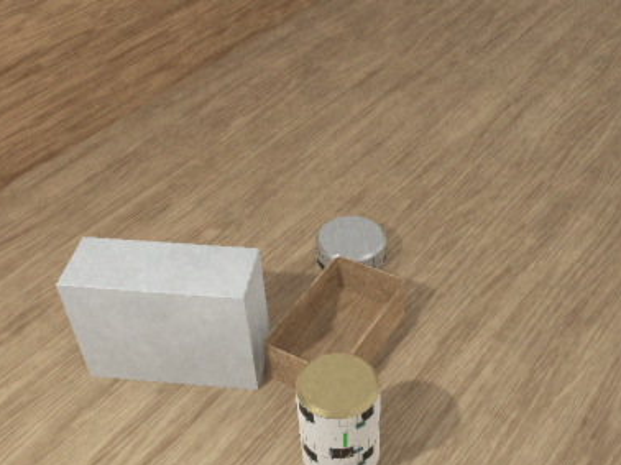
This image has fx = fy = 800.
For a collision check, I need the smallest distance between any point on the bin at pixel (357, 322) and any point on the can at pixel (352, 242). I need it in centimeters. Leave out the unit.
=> 1.2
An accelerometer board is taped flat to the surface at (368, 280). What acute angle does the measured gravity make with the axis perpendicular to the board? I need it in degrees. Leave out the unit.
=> 90
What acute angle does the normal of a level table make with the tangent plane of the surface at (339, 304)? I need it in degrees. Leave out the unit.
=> 89
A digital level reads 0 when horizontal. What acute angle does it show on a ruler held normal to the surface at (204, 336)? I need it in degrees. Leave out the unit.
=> 0
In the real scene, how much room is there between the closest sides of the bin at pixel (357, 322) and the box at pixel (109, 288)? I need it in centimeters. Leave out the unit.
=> 0.5
